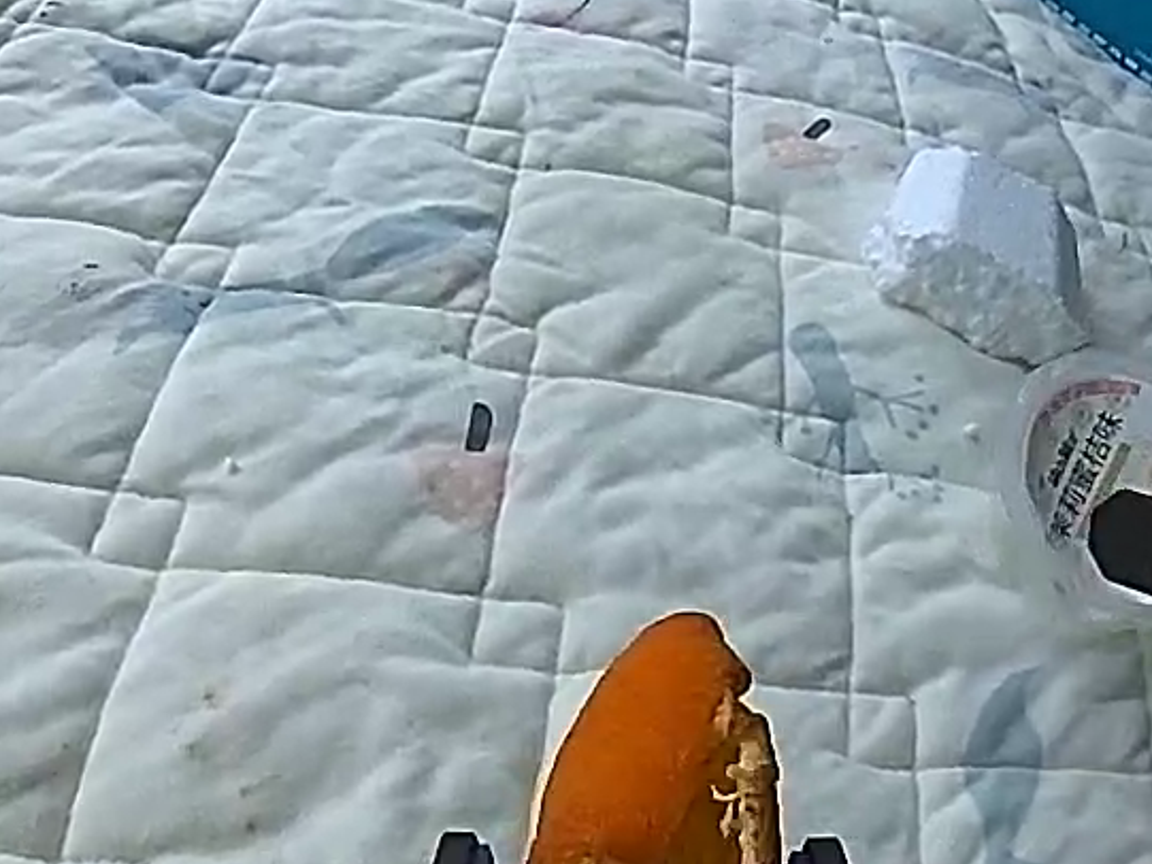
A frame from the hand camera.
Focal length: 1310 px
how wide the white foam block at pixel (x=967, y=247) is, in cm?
approximately 5.7 cm

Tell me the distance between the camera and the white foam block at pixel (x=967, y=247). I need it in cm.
approximately 32.9 cm

